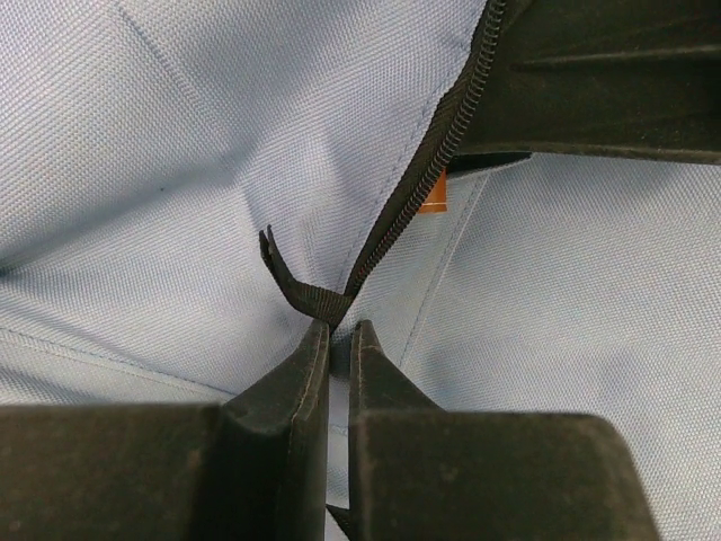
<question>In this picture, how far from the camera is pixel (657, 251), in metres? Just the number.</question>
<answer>0.161</answer>
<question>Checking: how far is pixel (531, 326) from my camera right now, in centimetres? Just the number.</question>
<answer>17.1</answer>
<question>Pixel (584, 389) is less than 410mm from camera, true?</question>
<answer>Yep.</answer>
